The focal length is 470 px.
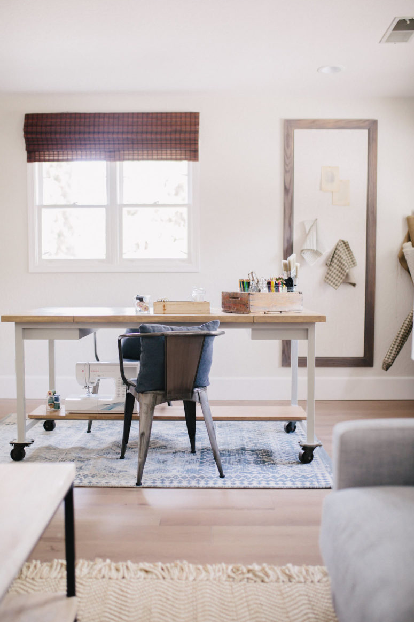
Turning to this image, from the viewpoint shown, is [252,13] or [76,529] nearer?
[76,529]

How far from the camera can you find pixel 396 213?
4.02 meters

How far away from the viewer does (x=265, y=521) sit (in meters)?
1.98

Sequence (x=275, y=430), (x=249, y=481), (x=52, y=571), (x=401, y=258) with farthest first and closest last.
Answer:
(x=401, y=258) > (x=275, y=430) > (x=249, y=481) > (x=52, y=571)

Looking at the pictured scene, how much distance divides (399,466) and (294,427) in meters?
1.86

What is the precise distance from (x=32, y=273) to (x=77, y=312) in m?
1.59

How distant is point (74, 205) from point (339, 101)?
7.94 feet

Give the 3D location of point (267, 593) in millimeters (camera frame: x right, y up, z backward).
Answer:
(196, -909, -1505)

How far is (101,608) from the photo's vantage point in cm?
144

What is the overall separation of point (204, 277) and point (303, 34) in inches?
75.7

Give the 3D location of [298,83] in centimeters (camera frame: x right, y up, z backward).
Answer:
(73, 181, -373)

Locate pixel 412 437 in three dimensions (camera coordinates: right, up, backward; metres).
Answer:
(0.58, -0.36, -1.33)

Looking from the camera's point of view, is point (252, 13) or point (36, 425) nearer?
point (252, 13)

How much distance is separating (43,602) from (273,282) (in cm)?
189

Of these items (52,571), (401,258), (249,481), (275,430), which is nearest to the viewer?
(52,571)

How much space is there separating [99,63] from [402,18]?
2022 mm

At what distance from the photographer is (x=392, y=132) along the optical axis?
13.0 feet

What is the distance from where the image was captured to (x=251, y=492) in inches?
89.0

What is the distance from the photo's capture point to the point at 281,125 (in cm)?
397

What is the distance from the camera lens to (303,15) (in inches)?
107

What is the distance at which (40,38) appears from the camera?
3.01 metres

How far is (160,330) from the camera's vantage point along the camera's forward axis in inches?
89.8

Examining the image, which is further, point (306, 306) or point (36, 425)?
point (306, 306)
